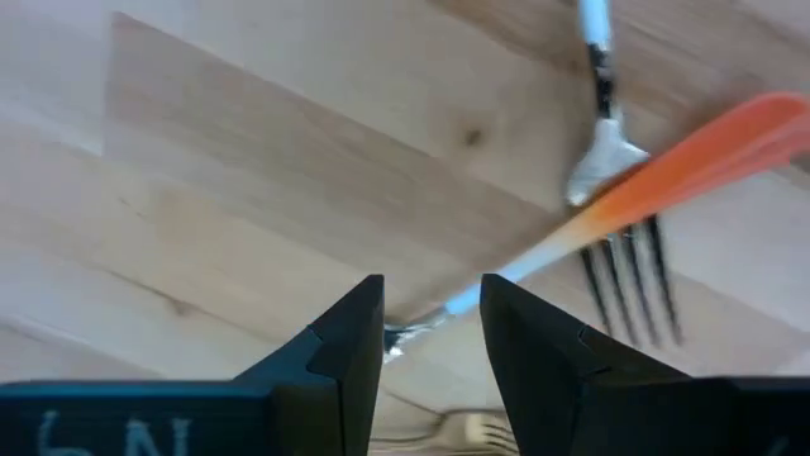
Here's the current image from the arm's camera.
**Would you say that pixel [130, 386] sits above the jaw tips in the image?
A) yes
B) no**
B

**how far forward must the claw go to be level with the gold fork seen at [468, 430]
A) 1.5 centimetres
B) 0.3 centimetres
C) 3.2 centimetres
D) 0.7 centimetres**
C

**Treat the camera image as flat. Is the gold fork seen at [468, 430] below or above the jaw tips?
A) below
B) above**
A

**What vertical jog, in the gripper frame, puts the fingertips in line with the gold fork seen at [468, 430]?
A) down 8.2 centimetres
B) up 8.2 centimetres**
A

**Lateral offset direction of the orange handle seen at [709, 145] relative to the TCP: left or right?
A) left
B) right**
B

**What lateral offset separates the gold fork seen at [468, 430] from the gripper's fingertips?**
Right 1.6 centimetres

